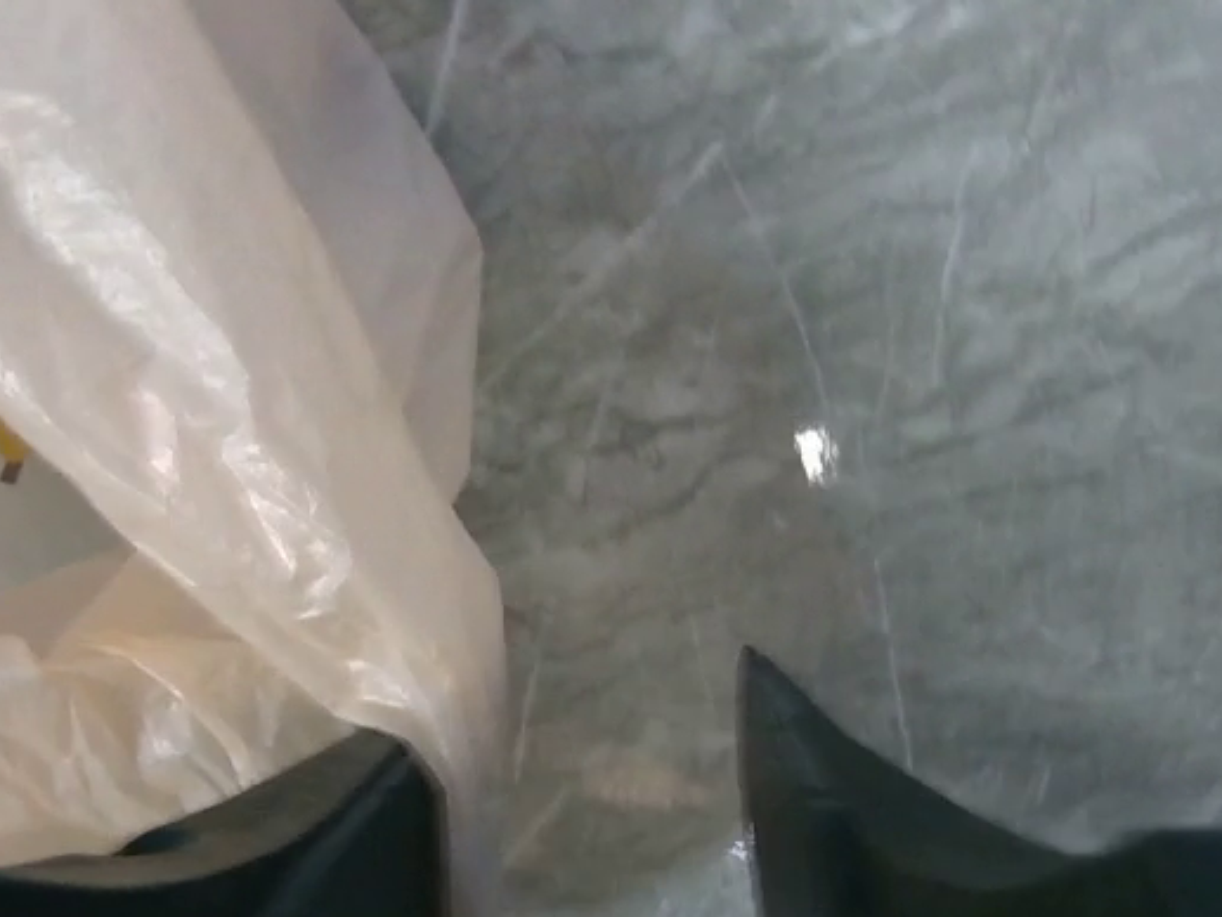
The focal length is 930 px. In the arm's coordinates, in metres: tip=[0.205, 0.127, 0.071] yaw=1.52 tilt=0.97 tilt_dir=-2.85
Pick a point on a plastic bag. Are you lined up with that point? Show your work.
Plastic bag: pixel (152, 258)
Where the gripper would land if lowered straight down: (753, 649)
Error right in the picture ≈ -0.027 m
Error up in the picture ≈ 0.053 m
Picture right, in the arm's axes = (cos(yaw), sin(yaw)) = (cos(1.52), sin(1.52)) = (0.051, 0.999)
Picture up, in the arm's axes = (-sin(yaw), cos(yaw)) = (-0.999, 0.051)
Move = error right · picture right + error up · picture up = -0.027 · (0.051, 0.999) + 0.053 · (-0.999, 0.051) = (-0.054, -0.024) m
Target = tip + move = (0.205, 0.127) + (-0.054, -0.024) = (0.151, 0.103) m
Length of the move = √((-0.054)² + (-0.024)²) = 0.059 m
Lined up (within 0.02 m)? 0.059 ≥ 0.02, so no
